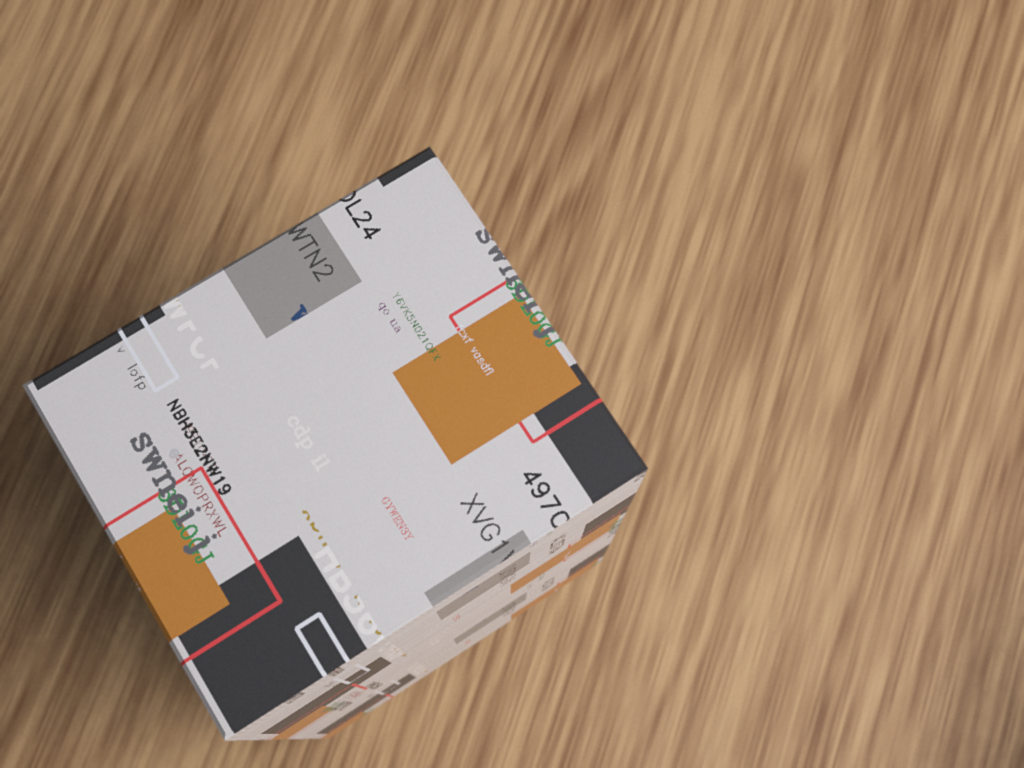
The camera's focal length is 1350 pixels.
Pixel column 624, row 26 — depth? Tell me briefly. Roughly 15.0 inches.
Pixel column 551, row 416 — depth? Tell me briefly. Roughly 8.8 inches.
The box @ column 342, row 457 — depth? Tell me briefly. Roughly 8.7 inches.
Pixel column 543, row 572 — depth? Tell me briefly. Roughly 10.9 inches.
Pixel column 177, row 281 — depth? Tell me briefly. Roughly 14.3 inches.
